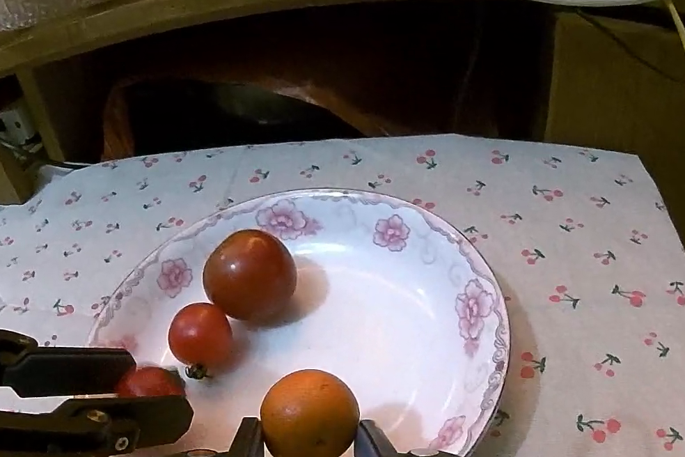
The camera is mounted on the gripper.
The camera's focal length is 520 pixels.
> the dark red tomato seen at column 251, row 269 broader than 0.017 meters
Reply YES or NO.
YES
> Planning a pinch grasp on the small red tomato seen at column 200, row 338: how wide is it? Answer in meters. Number only.
0.028
> Depth-wise, which is further back, the small brown round fruit seen at column 309, row 414 or the dark red tomato seen at column 251, row 269?
dark red tomato
> which one is more distant the cherry-print cloth seen at column 615, row 386 or the white floral plate seen at column 398, row 307
white floral plate
